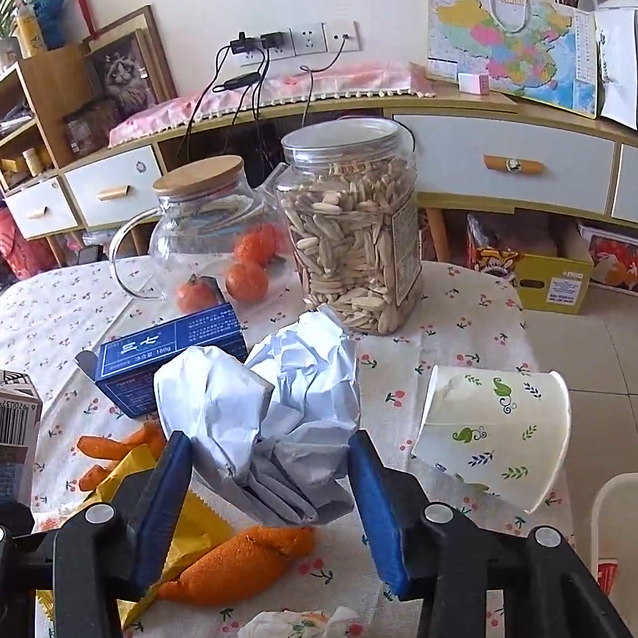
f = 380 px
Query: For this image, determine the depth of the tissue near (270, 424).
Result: 11.7 cm from the camera.
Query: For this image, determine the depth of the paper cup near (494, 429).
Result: 16.7 cm from the camera.
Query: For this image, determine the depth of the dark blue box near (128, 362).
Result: 25.2 cm from the camera.
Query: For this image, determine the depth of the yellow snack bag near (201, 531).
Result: 19.4 cm from the camera.
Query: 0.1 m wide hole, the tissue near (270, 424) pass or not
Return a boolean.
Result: True
